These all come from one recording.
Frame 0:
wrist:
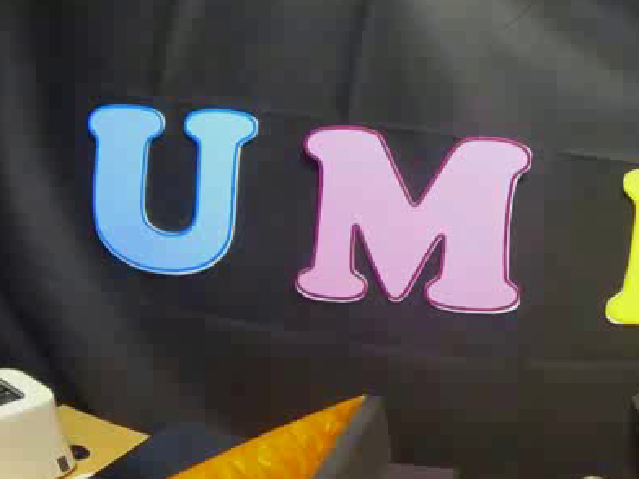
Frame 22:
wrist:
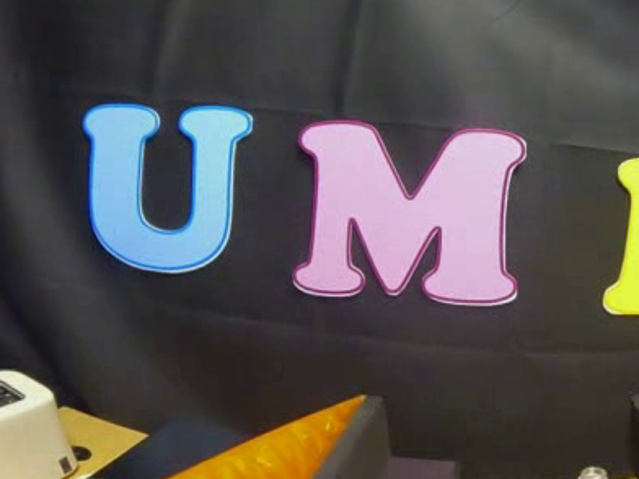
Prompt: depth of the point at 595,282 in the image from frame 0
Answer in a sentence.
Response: I'd estimate 781 millimetres.

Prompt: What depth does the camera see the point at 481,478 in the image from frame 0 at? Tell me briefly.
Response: 847 millimetres from the camera.

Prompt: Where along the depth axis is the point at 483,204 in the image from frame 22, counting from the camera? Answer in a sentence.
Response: Its depth is about 811 millimetres.

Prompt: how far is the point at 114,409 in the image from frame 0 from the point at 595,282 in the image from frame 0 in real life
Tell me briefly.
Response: About 956 millimetres, straight-line.

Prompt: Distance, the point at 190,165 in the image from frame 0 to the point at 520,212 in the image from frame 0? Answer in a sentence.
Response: It comes to 563 millimetres.

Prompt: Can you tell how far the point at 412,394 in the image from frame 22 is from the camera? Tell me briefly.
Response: Looks like 863 millimetres.

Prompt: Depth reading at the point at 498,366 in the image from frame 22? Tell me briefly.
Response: Roughly 831 millimetres from the viewpoint.

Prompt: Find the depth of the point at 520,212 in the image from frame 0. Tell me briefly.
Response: Roughly 797 millimetres from the viewpoint.

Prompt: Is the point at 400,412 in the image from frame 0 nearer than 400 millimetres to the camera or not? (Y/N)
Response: N.

